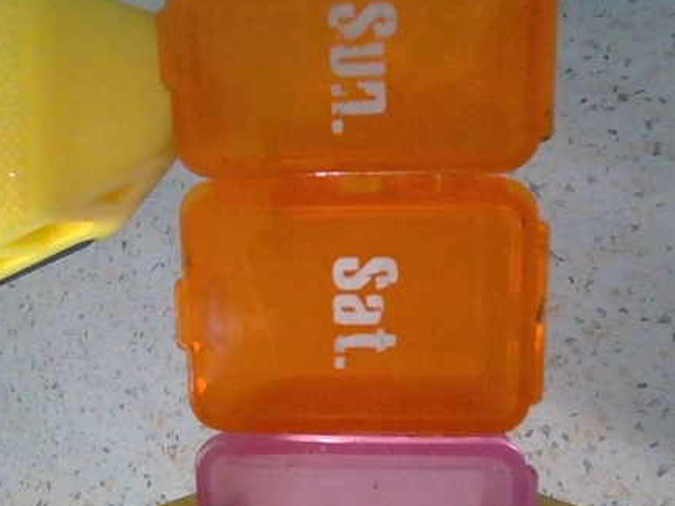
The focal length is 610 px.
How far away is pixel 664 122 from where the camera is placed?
0.185 metres

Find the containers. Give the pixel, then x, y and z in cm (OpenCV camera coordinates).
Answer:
(358, 310), at (0.2, 0.6, 6.6)

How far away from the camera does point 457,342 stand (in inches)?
2.58

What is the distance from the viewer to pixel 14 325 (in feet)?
1.028

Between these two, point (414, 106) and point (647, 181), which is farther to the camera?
point (647, 181)

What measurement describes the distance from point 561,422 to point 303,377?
5.29 inches

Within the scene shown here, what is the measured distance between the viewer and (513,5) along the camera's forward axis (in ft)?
0.206

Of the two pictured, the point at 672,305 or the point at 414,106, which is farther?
the point at 672,305

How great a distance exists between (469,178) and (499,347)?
0.060 ft

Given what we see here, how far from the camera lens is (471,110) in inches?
2.51

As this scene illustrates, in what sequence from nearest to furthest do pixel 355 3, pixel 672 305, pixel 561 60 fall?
pixel 355 3, pixel 672 305, pixel 561 60

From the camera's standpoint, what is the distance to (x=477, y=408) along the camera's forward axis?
66 millimetres

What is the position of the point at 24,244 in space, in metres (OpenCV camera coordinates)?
(-0.041, -0.001, 0.081)

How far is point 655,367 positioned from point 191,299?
0.484 ft

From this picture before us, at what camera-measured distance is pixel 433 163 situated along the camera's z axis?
65mm

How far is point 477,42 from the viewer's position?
0.207 ft

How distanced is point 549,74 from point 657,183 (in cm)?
13.9

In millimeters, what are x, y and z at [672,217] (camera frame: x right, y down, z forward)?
(98, -10, 176)
